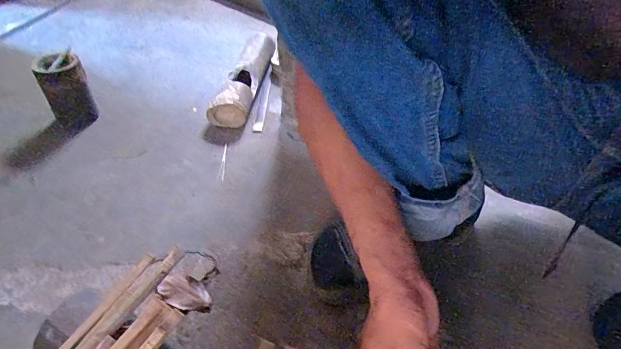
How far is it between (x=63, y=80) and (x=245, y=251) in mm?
440

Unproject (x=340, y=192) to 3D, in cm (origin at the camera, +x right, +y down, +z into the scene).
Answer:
(3.0, 1.8, 37.6)

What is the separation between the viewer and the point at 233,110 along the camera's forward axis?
26.50 inches

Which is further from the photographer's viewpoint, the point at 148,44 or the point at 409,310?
the point at 148,44

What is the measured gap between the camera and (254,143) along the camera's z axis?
0.681 m

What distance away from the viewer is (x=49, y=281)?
1.556ft

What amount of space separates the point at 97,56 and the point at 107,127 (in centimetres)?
25.3

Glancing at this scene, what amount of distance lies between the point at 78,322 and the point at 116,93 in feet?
1.773

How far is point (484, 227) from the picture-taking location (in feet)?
1.777

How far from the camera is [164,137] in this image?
0.691 meters

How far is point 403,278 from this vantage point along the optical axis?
0.324 m

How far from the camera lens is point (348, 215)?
36.2 centimetres

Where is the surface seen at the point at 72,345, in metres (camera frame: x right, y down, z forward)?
(-0.212, 0.153, 0.337)

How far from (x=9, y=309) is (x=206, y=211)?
0.833 feet

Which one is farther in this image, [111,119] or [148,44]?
[148,44]

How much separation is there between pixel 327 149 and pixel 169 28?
33.27 inches

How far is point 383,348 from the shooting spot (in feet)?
1.022

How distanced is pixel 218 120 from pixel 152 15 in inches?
25.19

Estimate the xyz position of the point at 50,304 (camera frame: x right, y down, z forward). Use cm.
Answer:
(-32.0, 16.0, 46.7)

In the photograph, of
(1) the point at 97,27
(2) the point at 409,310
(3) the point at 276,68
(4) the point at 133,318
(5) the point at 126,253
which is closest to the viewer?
(2) the point at 409,310

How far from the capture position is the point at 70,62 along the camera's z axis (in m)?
0.642

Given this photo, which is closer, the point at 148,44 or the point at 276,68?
the point at 276,68

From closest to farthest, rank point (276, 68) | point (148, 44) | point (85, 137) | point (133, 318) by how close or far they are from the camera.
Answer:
point (133, 318), point (85, 137), point (276, 68), point (148, 44)
